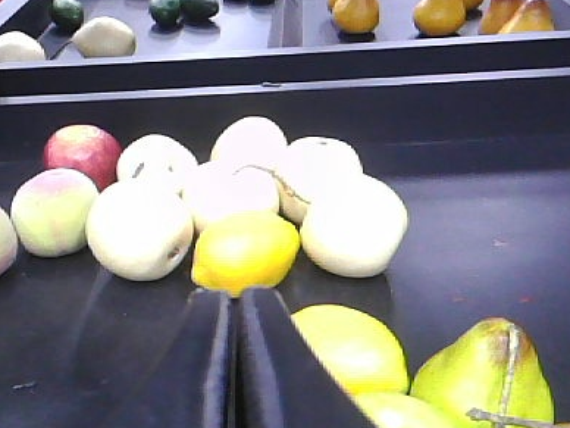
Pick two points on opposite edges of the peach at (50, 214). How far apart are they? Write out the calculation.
Physical span ~ 8.0 cm
Edges: (40, 257), (62, 168)
Span in pixels = sqrt((62 - 40)**2 + (257 - 168)**2) = 92 px
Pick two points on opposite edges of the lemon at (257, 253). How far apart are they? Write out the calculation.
Physical span ~ 8.0 cm
Edges: (194, 253), (297, 253)
Span in pixels = 297 - 194 = 103 px
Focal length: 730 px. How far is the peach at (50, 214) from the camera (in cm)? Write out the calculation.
Depth = focal length * physical span / span in pixels = 730 * 8.0 / 92 = 63.5 cm
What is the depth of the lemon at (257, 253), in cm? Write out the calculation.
Depth = focal length * physical span / span in pixels = 730 * 8.0 / 103 = 56.7 cm
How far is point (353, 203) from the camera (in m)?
0.557
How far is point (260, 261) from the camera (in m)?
0.546
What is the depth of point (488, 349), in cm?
39.0
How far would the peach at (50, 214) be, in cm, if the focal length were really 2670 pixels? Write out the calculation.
Depth = focal length * physical span / span in pixels = 2670 * 8.0 / 92 = 232.2 cm
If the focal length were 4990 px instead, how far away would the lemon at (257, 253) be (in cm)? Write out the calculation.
Depth = focal length * physical span / span in pixels = 4990 * 8.0 / 103 = 387.6 cm
